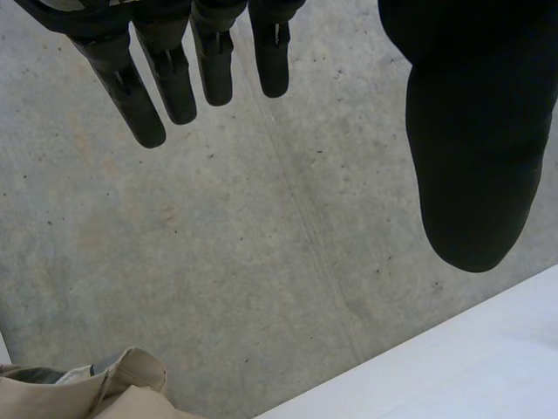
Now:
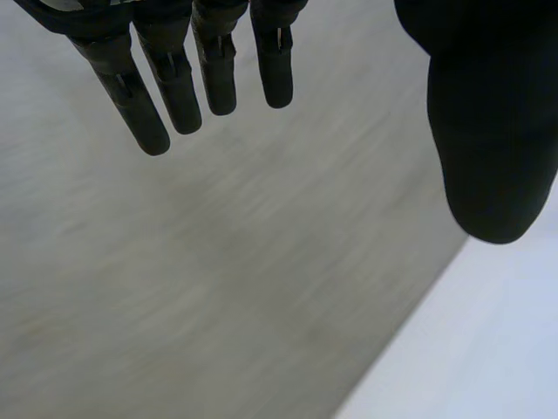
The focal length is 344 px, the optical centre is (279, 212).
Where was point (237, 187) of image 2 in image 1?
[335, 169]
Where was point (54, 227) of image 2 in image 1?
[193, 151]
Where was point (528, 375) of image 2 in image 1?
[510, 395]
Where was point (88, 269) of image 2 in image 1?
[207, 190]
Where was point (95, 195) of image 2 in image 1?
[228, 137]
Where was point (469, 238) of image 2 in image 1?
[513, 286]
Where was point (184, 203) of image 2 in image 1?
[290, 167]
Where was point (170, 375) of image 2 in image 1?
[237, 289]
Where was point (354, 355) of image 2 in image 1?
[375, 335]
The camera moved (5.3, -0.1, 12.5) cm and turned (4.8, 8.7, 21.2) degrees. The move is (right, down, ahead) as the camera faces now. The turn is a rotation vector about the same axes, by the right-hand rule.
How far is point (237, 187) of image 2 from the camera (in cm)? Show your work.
In image 1: (335, 169)
Lens distortion: small
Corrected for the turn = (335, 169) rotated by (-4.8, -8.7, -21.2) degrees = (269, 190)
Shift in x = 269 − 237 = 32 px
Pixels from centre = 269 − 279 = -10 px
Depth = (focal length × move right − pixels from centre × move ahead) ÷ shift = (344 × 5.3 − (-10) × 12.5) ÷ 32 = (1823.2 − (-125)) ÷ 32 = 1948.2 ÷ 32 = 60.9 cm
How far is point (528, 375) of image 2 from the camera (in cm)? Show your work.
In image 1: (510, 395)
Lens distortion: small
Corrected for the turn = (510, 395) rotated by (-4.8, -8.7, -21.2) degrees = (499, 330)
Shift in y = 330 − 375 = -45 px
Pixels from centre = 330 − 212 = 118 px
Depth = (focal length × move down − pixels from centre × move ahead) ÷ shift = (344 × (-0.1) − 118 × 12.5) ÷ (-45) = (-34.4 − 1475) ÷ (-45) = -1509.4 ÷ (-45) = 33.5 cm
